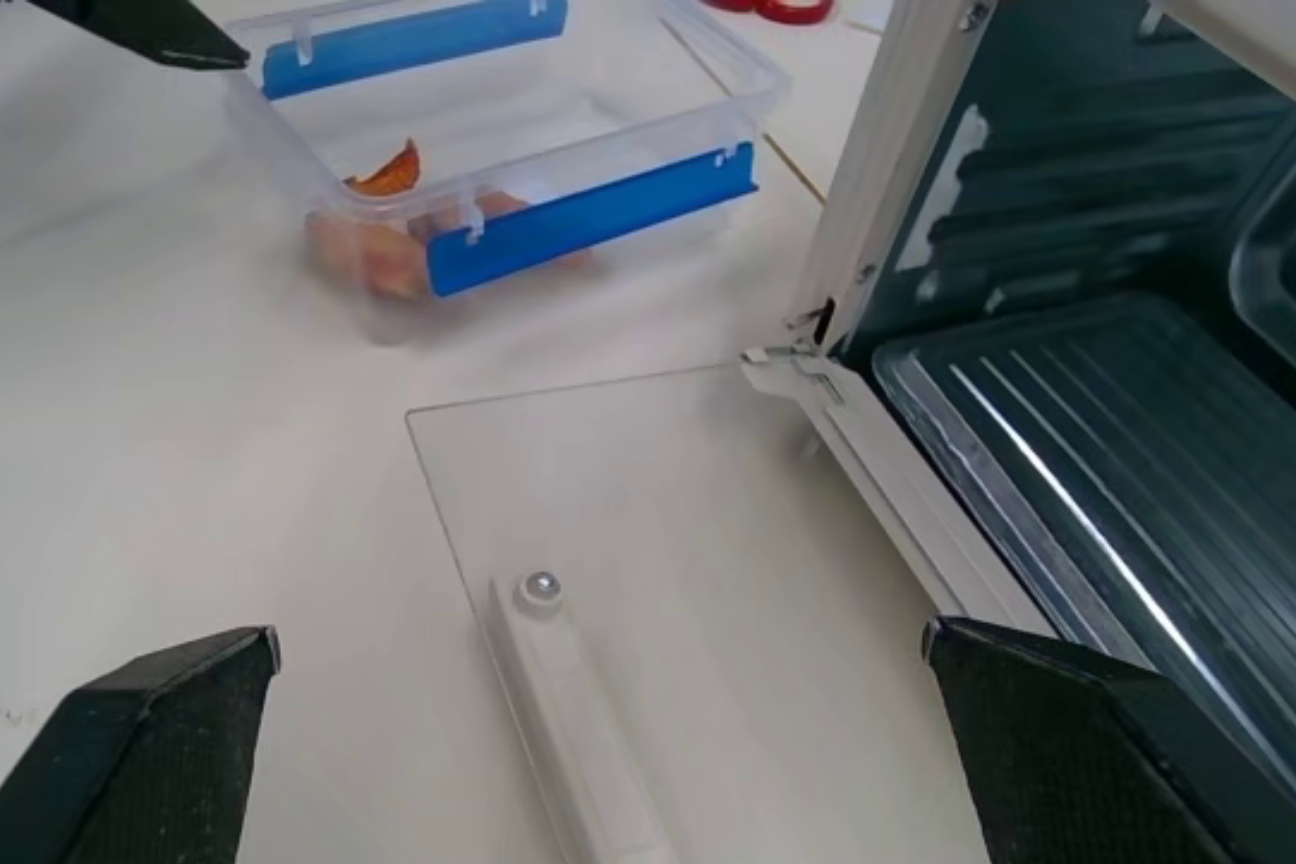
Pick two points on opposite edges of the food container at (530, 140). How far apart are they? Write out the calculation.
True size: about 19.0 cm
Edges: (281, 188), (783, 93)
Size in the image = sqrt((783 - 281)^2 + (188 - 93)^2) = 511 px
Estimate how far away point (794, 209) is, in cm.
42.7
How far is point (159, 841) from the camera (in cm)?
7.2
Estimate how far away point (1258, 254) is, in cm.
33.6
